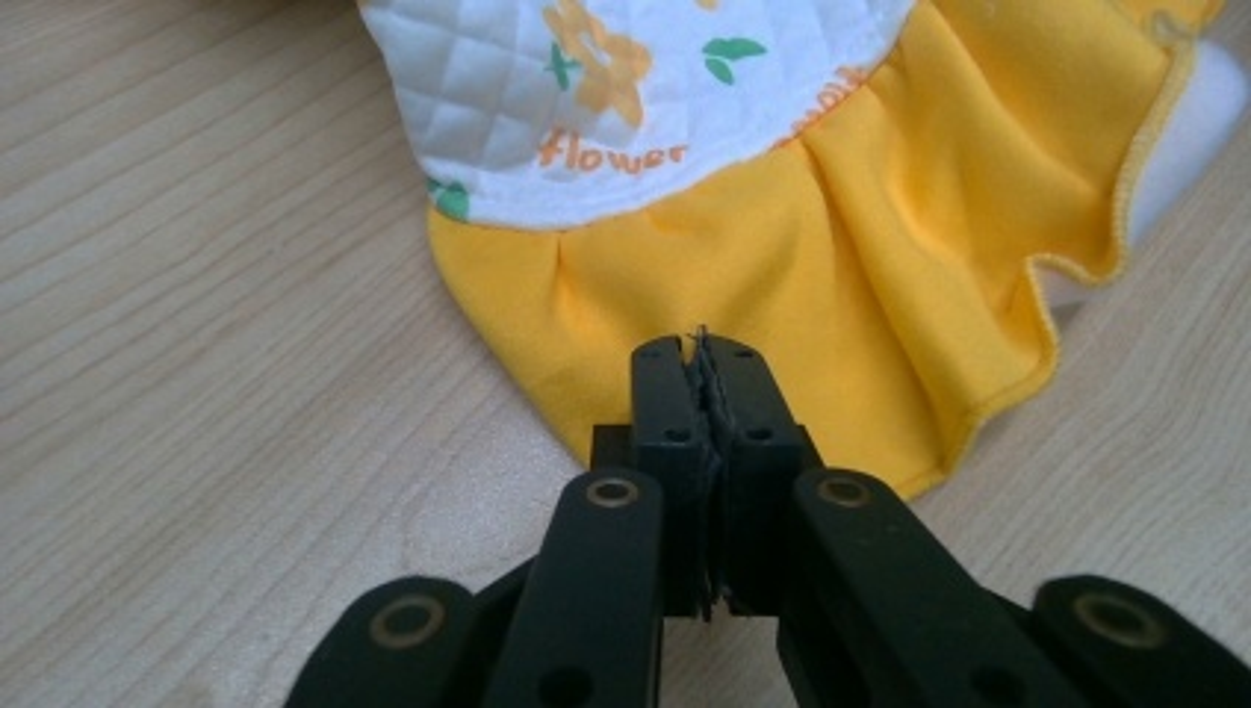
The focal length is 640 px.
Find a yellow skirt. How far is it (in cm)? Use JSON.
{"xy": [848, 252], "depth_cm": 12.2}
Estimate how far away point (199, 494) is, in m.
0.107
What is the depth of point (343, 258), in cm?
12.5
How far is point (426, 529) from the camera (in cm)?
10.7
